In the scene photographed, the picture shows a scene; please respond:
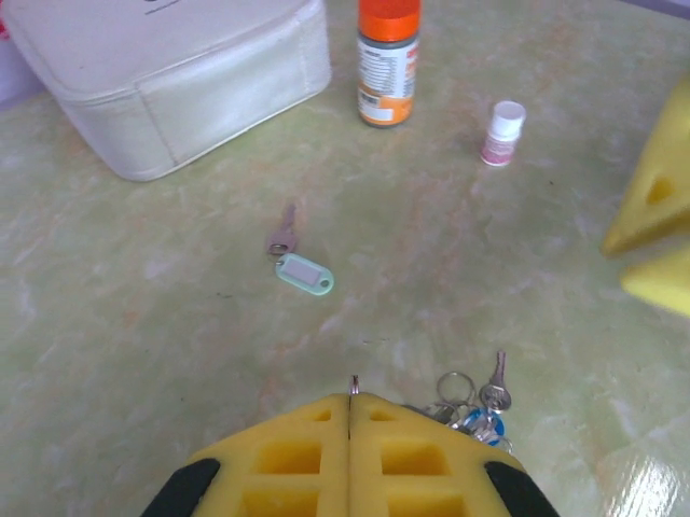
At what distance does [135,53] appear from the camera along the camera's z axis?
34.6 cm

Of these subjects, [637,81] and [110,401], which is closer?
[110,401]

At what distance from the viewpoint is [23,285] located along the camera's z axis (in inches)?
13.17

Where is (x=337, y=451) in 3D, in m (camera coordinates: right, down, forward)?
(-0.001, 0.031, 0.067)

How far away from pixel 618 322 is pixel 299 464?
300mm

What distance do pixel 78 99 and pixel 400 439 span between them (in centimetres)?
36.3

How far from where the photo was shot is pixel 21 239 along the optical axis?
1.185ft

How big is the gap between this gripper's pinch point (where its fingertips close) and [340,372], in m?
0.20

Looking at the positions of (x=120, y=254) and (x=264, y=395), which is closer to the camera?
(x=264, y=395)

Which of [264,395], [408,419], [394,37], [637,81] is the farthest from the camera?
[637,81]

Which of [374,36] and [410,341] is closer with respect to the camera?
[410,341]

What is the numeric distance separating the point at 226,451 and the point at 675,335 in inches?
13.10

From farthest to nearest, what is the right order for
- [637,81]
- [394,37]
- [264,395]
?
[637,81]
[394,37]
[264,395]

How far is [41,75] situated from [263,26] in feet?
0.62

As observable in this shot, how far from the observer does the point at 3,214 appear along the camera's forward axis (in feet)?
1.24

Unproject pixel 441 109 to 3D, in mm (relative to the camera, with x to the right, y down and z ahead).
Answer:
(99, -153, 433)

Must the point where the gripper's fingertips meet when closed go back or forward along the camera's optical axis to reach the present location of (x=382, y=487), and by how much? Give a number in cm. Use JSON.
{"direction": "back", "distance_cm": 3.8}

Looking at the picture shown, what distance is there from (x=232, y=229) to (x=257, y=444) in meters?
0.30

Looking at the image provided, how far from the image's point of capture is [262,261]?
1.109 feet

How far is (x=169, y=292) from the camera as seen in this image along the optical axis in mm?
326

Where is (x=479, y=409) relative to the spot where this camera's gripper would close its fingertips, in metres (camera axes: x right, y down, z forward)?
(0.084, 0.066, 0.172)

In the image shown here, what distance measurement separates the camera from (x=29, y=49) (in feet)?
1.19

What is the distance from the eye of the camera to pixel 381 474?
61mm

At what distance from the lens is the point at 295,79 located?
1.371 ft

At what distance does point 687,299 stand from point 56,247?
41.3cm

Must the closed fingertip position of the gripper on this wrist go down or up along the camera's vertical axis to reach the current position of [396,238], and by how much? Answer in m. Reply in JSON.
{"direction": "up", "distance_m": 0.046}

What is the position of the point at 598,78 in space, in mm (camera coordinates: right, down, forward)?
(273, -194, 451)
